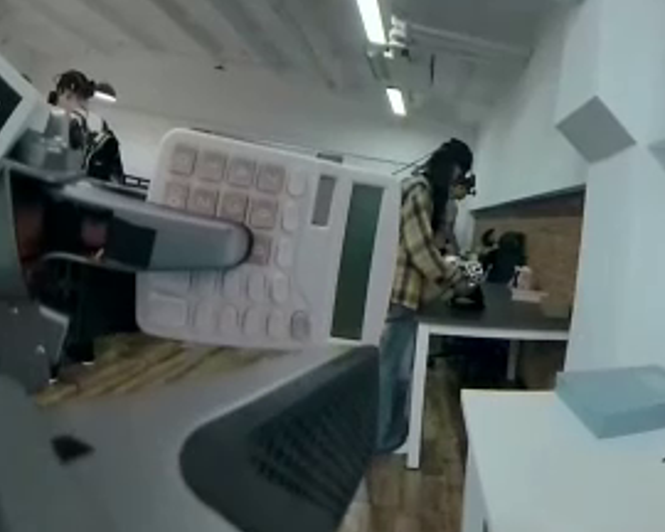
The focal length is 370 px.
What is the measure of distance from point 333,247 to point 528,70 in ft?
10.71

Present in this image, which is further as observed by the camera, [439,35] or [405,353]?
[439,35]

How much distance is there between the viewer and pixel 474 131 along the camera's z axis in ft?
15.40

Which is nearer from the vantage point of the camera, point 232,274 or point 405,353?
point 232,274

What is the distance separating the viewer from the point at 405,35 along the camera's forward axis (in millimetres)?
2930

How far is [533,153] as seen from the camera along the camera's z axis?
7.201 feet

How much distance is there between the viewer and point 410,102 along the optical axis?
4756mm

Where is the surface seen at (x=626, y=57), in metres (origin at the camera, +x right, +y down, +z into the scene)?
(0.837, -0.620, 0.746)

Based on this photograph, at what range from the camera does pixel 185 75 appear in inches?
220.75

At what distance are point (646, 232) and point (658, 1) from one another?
2.560 ft

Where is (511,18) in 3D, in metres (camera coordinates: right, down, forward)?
(1.377, -2.158, 2.508)

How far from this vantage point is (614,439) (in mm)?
603

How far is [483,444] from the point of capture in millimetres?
674

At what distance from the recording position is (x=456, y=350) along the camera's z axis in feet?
9.82

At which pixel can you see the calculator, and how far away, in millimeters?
(269, 245), 246 millimeters

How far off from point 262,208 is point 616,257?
1.09 meters

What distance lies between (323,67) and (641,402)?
215.16 inches

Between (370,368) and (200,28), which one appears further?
(200,28)
